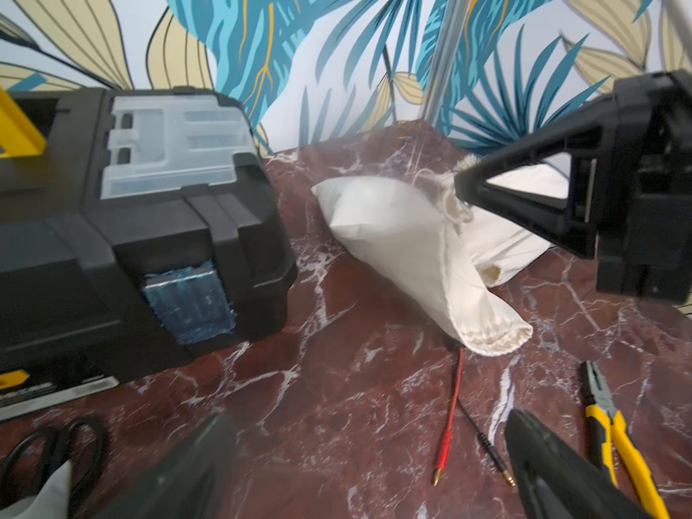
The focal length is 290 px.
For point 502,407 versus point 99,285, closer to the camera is point 99,285.
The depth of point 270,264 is 25cm.
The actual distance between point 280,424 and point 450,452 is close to 17cm.
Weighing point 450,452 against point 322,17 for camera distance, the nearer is point 450,452.
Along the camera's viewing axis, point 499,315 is 30cm out.
